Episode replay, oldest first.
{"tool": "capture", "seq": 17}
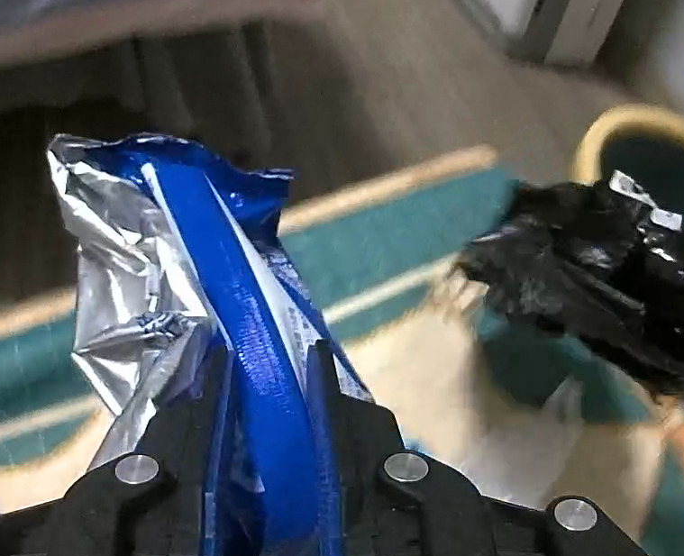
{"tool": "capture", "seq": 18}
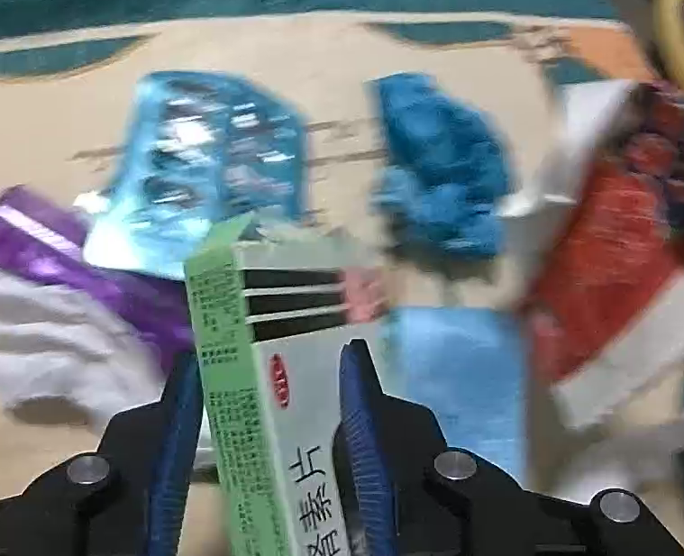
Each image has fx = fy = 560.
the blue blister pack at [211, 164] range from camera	0.18 m
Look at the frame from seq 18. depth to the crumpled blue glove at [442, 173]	0.20 m
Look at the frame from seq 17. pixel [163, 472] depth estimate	0.08 m
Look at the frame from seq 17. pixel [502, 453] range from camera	0.28 m
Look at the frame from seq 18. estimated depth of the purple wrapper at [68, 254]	0.15 m
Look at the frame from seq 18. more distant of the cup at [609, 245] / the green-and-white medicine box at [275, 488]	the cup
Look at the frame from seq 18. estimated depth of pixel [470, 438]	0.18 m
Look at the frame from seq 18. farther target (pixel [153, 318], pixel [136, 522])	pixel [153, 318]
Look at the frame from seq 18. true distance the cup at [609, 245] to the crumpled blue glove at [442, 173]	0.07 m
